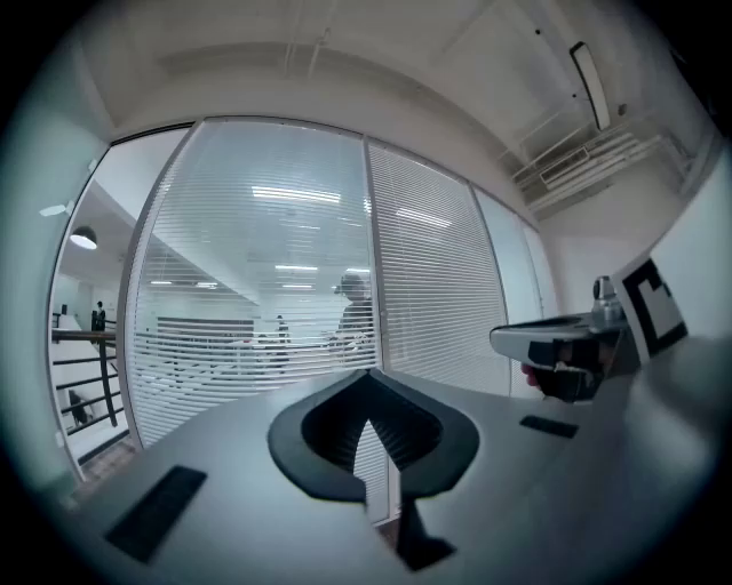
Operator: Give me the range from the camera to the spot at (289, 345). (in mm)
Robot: 521 mm
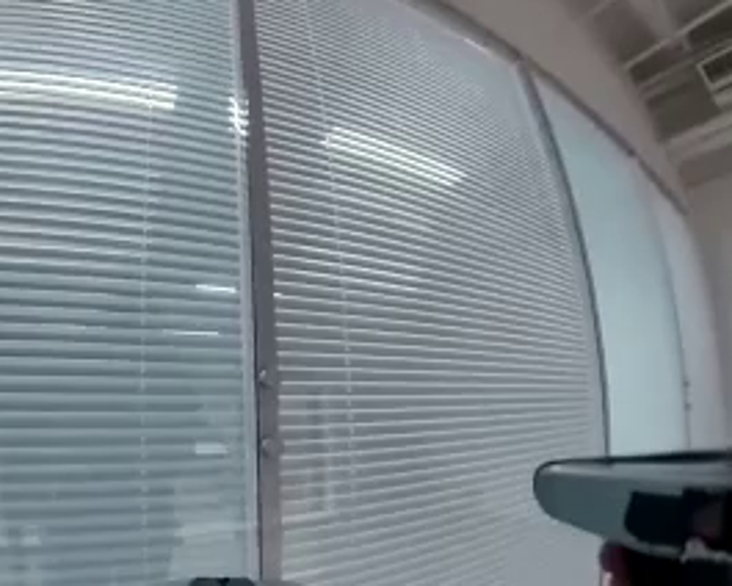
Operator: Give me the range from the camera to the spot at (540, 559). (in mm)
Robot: 843 mm
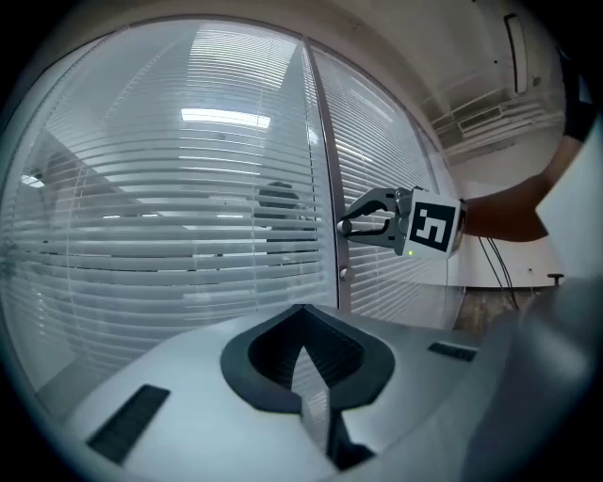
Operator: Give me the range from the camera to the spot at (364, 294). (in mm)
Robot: 320 mm
